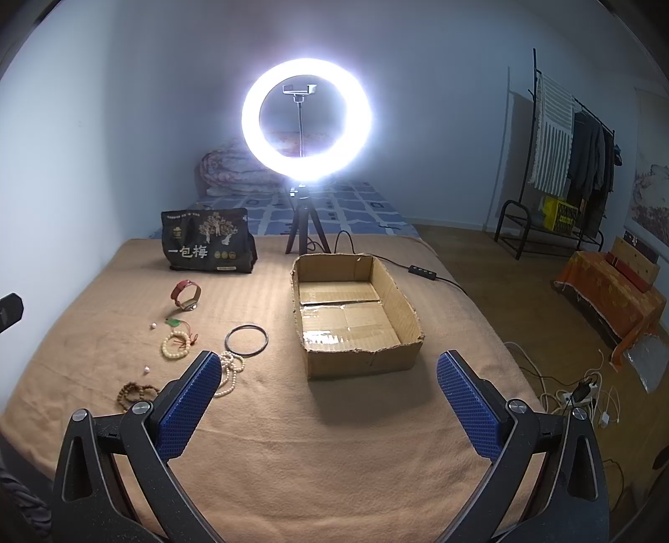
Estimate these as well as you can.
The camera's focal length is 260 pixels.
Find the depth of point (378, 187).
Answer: approximately 70.2 inches
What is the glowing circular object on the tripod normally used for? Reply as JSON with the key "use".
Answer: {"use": "lighting a subject for photos or videos"}
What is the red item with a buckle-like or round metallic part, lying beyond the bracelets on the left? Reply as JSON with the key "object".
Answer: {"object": "a wristwatch-like item with a red strap"}
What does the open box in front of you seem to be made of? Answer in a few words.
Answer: Brown corrugated cardboard
